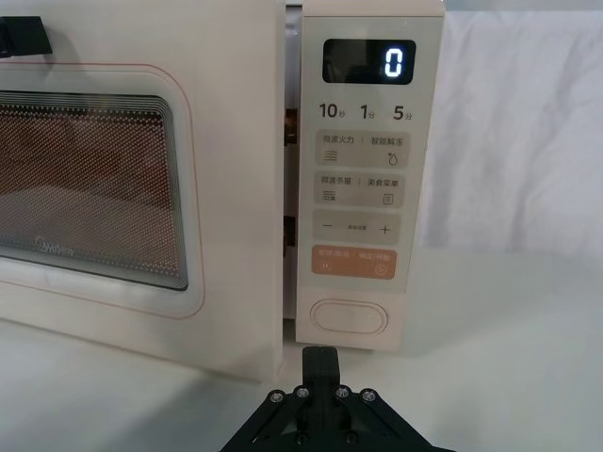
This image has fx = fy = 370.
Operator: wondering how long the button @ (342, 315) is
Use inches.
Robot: 2.3 inches
